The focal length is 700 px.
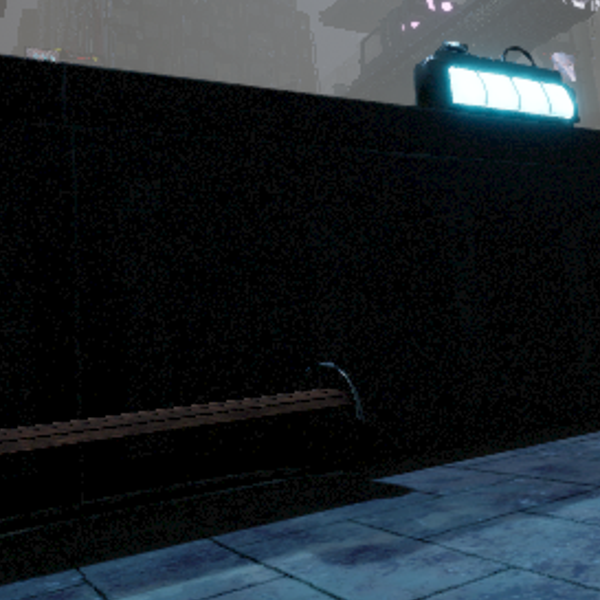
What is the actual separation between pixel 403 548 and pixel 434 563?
189mm

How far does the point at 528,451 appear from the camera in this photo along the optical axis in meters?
3.48

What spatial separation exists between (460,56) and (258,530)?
323 cm

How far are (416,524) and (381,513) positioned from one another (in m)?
0.24

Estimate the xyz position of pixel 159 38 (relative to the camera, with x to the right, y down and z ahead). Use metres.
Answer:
(-11.80, -22.75, 59.76)

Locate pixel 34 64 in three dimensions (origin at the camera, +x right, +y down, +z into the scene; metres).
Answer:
(-1.18, -1.08, 3.20)

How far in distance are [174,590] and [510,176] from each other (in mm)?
3174

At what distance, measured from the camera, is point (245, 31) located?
61.9m

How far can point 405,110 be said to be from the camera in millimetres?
4101

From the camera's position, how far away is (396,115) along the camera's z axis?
4068 mm

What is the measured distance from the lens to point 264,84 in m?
62.1

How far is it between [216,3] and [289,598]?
67.3 meters

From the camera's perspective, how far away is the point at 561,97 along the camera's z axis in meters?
4.67

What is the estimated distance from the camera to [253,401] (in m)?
2.84

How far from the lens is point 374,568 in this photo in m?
1.91

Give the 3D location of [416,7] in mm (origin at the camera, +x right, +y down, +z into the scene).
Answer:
(7454, -18535, 41982)

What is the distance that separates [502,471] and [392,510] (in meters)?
0.73

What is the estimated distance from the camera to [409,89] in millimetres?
43592
